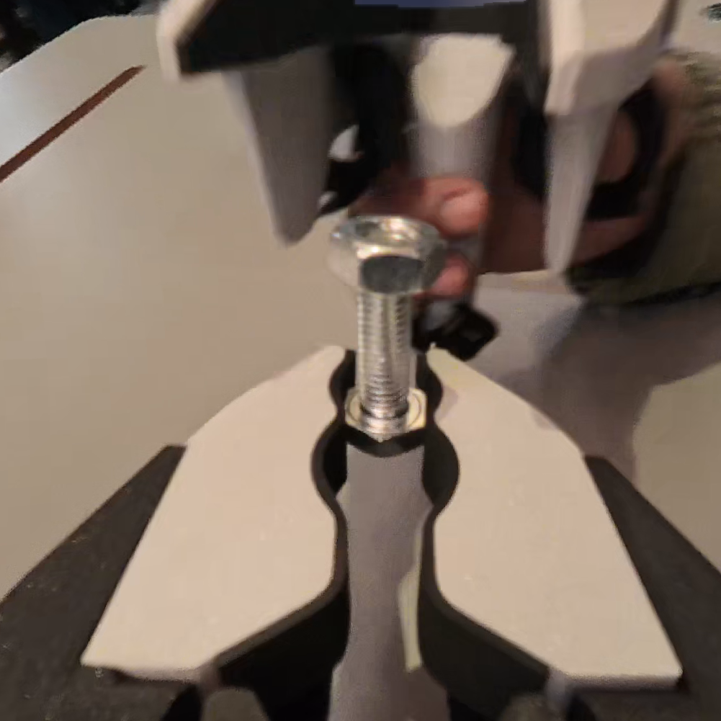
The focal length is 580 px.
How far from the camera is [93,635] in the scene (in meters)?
0.065

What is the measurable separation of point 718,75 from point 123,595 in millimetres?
276

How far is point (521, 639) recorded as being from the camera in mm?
64

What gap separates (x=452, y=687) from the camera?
0.238 feet

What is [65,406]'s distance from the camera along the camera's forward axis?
0.278 m

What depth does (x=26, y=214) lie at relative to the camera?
1.378 feet

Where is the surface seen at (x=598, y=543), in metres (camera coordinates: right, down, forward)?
(0.033, 0.025, 0.076)

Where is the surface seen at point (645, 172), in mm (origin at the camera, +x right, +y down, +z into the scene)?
(105, -68, 212)

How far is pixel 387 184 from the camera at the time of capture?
0.171 meters

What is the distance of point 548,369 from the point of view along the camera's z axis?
0.247 meters

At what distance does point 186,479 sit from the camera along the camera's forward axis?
0.088 m

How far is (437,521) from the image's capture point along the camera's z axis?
0.262 feet

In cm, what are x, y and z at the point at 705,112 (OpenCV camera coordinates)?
(13.5, -9.6, 22.7)
